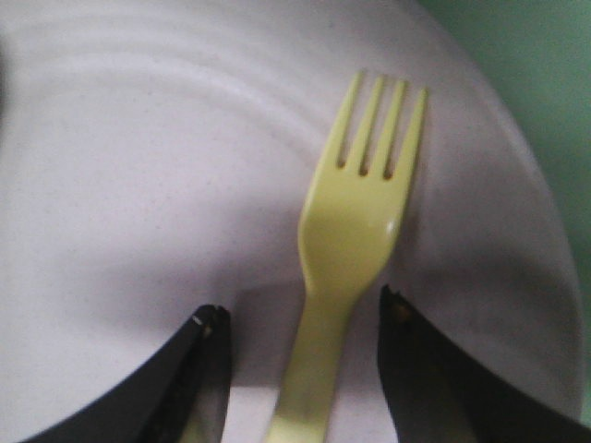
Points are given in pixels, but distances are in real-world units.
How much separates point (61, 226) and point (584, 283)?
146 millimetres

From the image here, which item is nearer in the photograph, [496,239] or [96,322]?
[496,239]

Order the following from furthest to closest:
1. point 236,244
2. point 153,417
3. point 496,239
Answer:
point 236,244, point 496,239, point 153,417

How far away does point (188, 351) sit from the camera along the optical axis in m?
0.088

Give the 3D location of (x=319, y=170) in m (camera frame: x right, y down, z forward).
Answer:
(0.007, -0.010, 0.115)

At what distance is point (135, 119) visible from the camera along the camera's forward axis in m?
0.123

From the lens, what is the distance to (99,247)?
129 mm

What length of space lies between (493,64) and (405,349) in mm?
76

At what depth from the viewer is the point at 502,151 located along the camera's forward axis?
98mm

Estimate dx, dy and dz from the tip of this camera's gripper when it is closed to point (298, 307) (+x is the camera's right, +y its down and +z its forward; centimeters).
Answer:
(-0.1, -0.4, 1.3)

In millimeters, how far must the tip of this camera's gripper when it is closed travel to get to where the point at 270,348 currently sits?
20

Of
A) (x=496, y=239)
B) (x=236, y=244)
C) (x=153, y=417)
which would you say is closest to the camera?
(x=153, y=417)

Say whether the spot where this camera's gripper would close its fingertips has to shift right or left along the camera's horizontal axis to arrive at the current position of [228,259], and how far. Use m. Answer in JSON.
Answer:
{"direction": "left", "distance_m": 0.021}

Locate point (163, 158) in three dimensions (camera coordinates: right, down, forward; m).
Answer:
(-0.035, -0.014, 0.124)

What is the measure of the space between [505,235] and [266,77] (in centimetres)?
7.0

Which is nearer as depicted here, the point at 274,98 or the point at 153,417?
the point at 153,417

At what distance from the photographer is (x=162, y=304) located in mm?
132

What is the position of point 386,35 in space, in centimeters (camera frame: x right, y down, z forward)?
(2.2, -4.0, 10.5)

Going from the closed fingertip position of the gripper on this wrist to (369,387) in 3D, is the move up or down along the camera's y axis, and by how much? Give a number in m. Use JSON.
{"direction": "down", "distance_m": 0.019}

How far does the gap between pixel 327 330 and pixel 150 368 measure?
0.174 ft

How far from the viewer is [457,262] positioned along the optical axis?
0.113 metres

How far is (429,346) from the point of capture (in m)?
0.087

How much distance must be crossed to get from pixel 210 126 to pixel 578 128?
0.096 meters

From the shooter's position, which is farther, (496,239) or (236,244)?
(236,244)

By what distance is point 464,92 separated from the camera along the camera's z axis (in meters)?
0.100

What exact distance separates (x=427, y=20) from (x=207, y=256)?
0.081 metres

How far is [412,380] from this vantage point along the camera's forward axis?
0.085 metres
